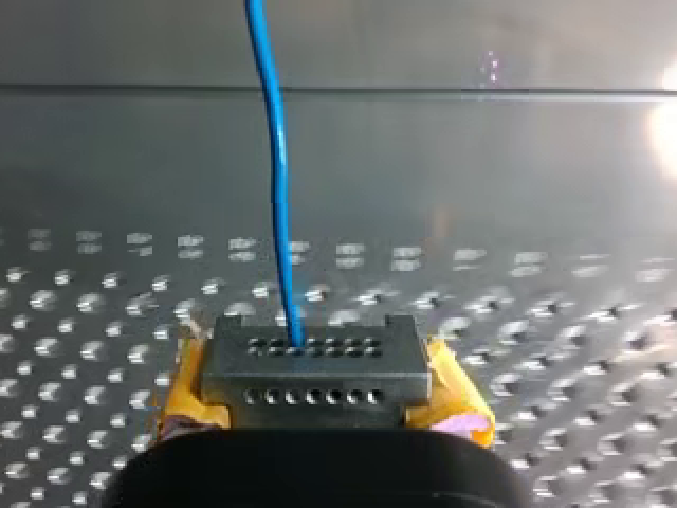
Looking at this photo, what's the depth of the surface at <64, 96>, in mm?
Close to 225 mm.

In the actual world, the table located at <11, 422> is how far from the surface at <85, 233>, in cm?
Roughly 9.4 cm in a straight line.

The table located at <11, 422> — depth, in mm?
Close to 263 mm.

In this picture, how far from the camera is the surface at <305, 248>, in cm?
It's about 22.9 cm away.

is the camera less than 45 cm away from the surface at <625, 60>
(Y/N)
Y

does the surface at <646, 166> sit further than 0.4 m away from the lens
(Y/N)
N

